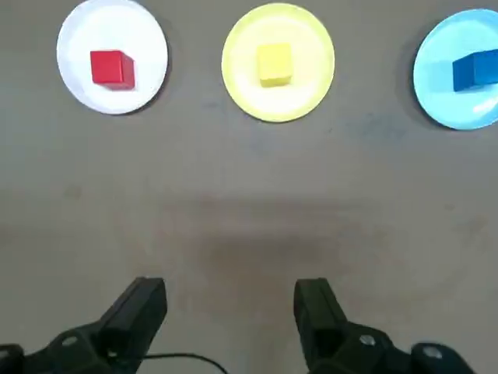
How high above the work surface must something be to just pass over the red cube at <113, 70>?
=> 5.0 cm
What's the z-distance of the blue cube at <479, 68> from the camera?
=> 44.9 cm
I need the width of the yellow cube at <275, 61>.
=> 5.2 cm
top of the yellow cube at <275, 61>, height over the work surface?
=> 5.1 cm
